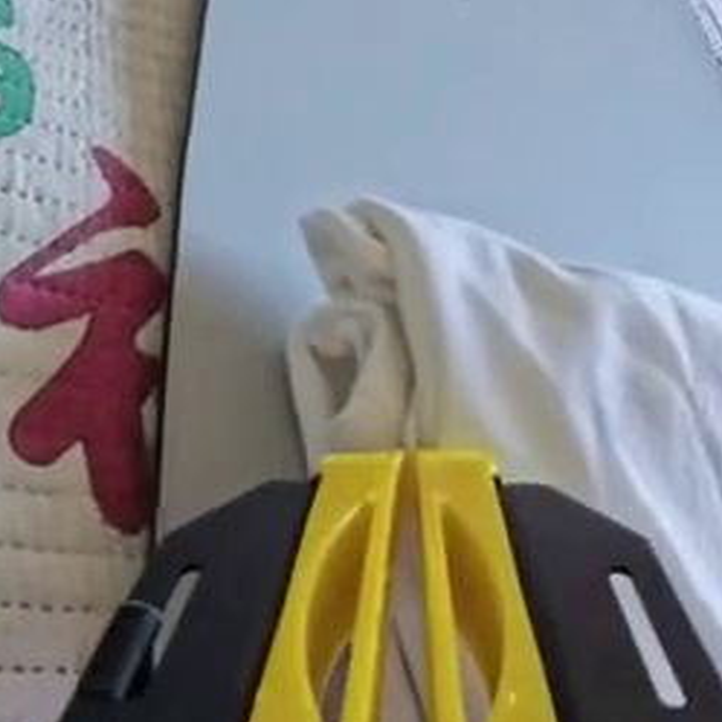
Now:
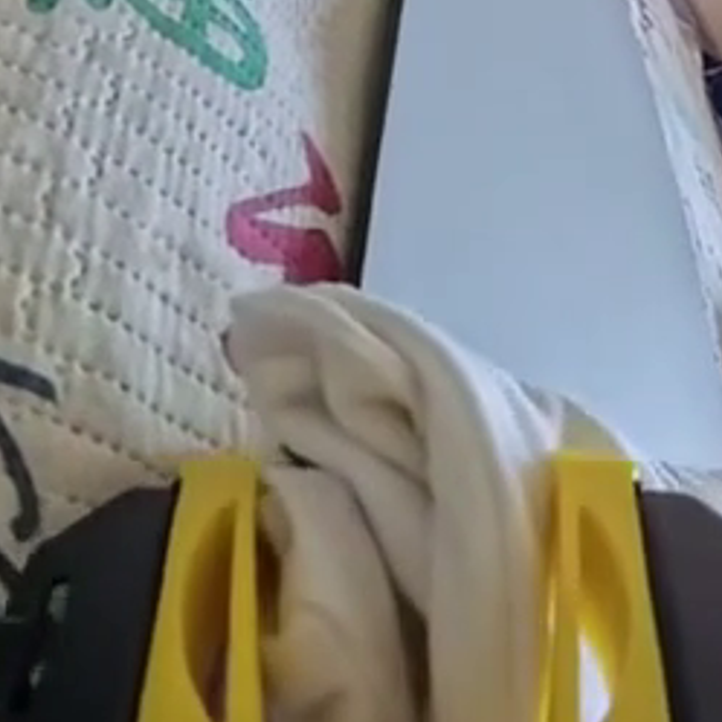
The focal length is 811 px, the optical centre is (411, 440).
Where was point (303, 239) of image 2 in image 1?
[108, 272]
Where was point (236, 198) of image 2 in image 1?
[8, 267]
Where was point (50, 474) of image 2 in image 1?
out of view
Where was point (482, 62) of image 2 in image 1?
out of view
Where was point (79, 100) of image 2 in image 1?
out of view
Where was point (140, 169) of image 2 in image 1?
out of view
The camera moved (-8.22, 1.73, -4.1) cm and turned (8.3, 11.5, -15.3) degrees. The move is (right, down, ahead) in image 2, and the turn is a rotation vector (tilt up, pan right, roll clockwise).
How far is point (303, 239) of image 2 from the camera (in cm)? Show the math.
Same point in image 1: (108, 272)
Lens distortion: too large to triangulate
Estimated depth ≈ 24.2 cm
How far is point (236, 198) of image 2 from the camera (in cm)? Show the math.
Same point in image 1: (8, 267)
Lens distortion: too large to triangulate
Estimated depth ≈ 22.0 cm
